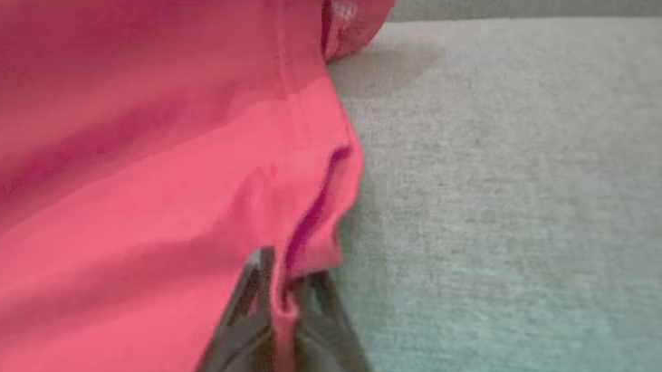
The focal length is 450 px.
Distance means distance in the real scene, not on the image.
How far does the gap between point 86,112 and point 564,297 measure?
0.151m

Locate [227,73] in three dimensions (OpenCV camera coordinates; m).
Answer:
(-0.037, -0.040, 0.159)

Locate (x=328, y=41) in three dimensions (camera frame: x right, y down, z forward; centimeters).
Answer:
(-0.2, -5.5, 17.6)

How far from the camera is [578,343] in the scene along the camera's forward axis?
0.344ft

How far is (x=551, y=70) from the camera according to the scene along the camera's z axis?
0.562 ft

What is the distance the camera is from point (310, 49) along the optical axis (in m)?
0.167

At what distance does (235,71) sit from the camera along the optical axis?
6.28 inches

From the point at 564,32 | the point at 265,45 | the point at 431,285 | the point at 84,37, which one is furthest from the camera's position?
the point at 564,32

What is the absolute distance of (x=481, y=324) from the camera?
10.9 centimetres

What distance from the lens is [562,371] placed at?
3.95 inches

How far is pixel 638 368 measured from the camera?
0.328 ft

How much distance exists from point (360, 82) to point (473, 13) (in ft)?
0.586

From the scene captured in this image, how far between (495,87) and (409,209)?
64mm

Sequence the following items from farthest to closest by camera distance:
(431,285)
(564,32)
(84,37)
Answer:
(564,32), (84,37), (431,285)

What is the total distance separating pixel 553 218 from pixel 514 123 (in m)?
0.039

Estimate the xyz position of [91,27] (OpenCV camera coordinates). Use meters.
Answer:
(-0.077, -0.051, 0.139)

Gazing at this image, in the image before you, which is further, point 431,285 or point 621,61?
point 621,61

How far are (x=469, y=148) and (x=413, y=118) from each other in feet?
0.074

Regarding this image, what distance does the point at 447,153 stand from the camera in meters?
0.147

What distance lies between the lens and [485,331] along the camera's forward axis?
0.108 metres

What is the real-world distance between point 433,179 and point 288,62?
0.067 m

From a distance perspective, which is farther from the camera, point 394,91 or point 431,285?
point 394,91

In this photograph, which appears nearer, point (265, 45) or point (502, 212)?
point (502, 212)
